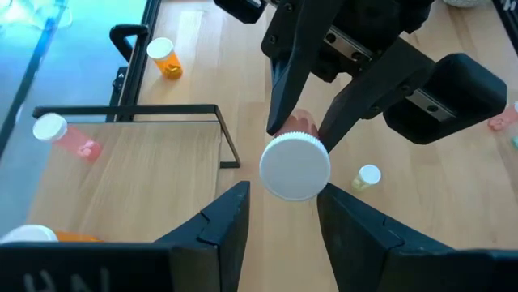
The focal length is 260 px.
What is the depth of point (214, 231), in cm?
6.4
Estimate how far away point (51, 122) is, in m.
0.24
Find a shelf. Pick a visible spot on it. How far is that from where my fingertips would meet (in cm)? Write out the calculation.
Where the fingertips would meet: at (285, 194), depth: about 11.0 cm
Shelf: at (138, 175), depth: about 28.5 cm
Ahead = object depth - fingertip depth = 28.5 - 11.0 = 17.5 cm
Right of the fingertips: about -14.4 cm
Down from the fingertips: about 1.0 cm
Distance = sqrt(ahead^2 + right^2 + down^2) = sqrt(17.5^2 + (-14.4)^2 + 1.0^2) = 22.7 cm
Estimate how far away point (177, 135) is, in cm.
29.9
